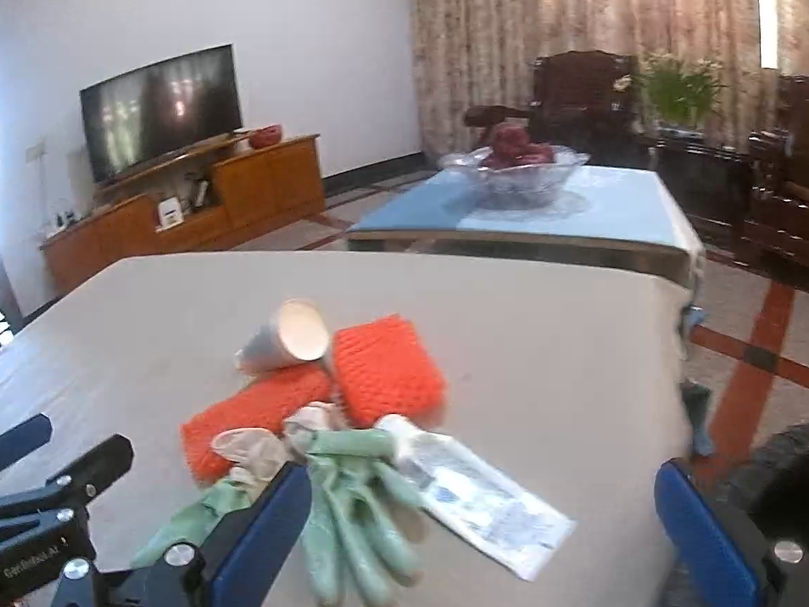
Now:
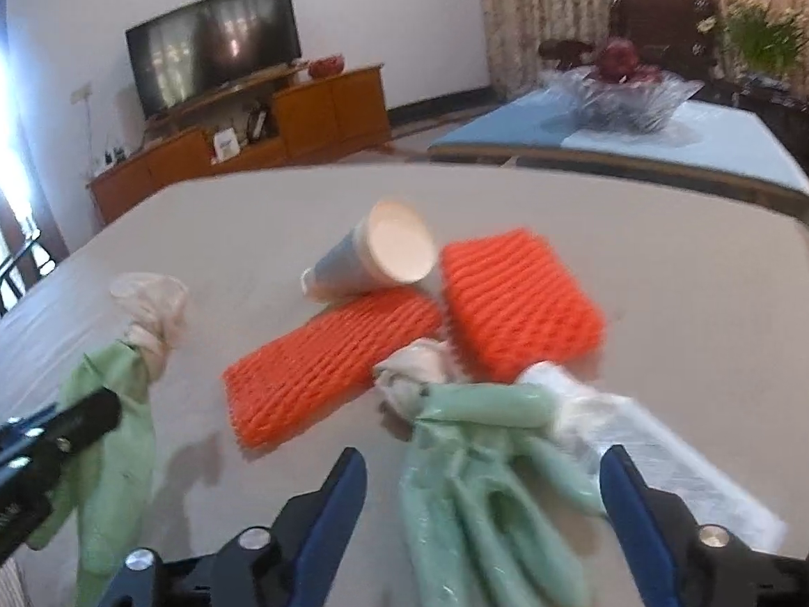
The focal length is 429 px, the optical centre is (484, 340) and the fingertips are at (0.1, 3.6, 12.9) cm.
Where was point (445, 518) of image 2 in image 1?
[323, 516]
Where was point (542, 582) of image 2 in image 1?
[383, 554]
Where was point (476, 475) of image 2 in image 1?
[342, 488]
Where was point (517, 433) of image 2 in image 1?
[371, 461]
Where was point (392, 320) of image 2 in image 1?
[297, 388]
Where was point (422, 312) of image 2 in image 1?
[319, 381]
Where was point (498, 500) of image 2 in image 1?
[359, 503]
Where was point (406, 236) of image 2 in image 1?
[307, 326]
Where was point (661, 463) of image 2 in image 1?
[472, 480]
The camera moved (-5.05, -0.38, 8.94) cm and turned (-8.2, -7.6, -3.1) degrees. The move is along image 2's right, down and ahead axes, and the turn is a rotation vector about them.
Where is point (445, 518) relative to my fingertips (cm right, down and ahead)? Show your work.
Match in image 1: (323, 516)
Lens distortion: too large to triangulate
Estimated depth ≈ 14.6 cm
Right of the camera ≈ -1.4 cm
Down from the camera ≈ 6.4 cm
From the fingertips = (right, down, depth) - fingertips = (-1.4, 6.4, 14.6) - (0.1, 3.6, 12.9) = (-1.5, 2.8, 1.7) cm
Would closing now pinch that exact spot? no
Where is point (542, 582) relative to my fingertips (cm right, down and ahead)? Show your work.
Match in image 1: (383, 554)
Lens distortion: noticeable, but triangulation still works here
Without the rotation = (383, 554) rotated by (8.2, 7.6, 3.1) degrees = (437, 474)
Parallax in y = 474 - 582 = -108 px
Pixels from centre = 474 - 340 = 134 px
Depth = (focal length × move down - pixels from centre × move ahead) / parallax = (429 × (-0.38) - 134 × 8.94) / (-108) = (-163.02 - 1197.96) / (-108) = -1360.98 / (-108) = 12.6 cm
Right of the camera ≈ 1.9 cm
Down from the camera ≈ 8.1 cm
From the fingertips = (right, down, depth) - fingertips = (1.9, 8.1, 12.6) - (0.1, 3.6, 12.9) = (1.8, 4.5, -0.3) cm
Would closing now pinch that exact spot? no
